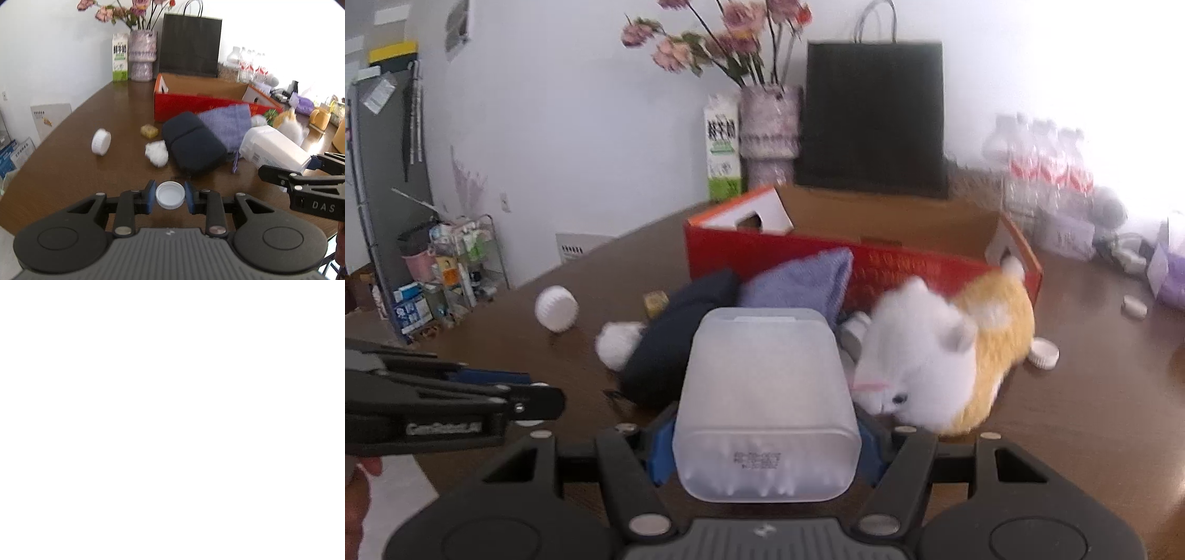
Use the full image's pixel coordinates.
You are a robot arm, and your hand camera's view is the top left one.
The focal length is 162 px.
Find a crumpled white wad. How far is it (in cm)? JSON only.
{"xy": [157, 152], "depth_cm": 24.3}
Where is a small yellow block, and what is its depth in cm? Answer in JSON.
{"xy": [149, 131], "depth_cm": 31.0}
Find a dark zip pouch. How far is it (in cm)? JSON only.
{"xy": [192, 144], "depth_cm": 23.8}
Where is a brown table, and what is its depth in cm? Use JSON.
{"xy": [65, 163], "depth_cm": 23.2}
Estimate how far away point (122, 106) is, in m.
0.44
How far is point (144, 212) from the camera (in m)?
0.09
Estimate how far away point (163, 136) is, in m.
0.29
